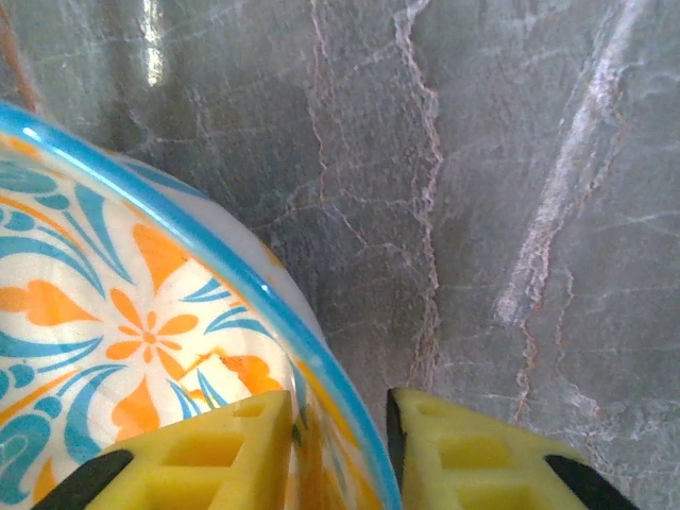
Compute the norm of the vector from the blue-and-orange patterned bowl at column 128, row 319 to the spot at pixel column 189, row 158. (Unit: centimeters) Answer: About 4.2 cm apart.
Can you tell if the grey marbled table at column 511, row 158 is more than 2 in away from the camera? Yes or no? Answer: Yes.
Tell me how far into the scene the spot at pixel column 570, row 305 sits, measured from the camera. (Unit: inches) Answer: About 3.8 in.
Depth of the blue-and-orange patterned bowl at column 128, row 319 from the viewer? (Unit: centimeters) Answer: About 10.2 cm from the camera.
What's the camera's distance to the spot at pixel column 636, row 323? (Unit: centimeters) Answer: I'd estimate 9.5 cm.
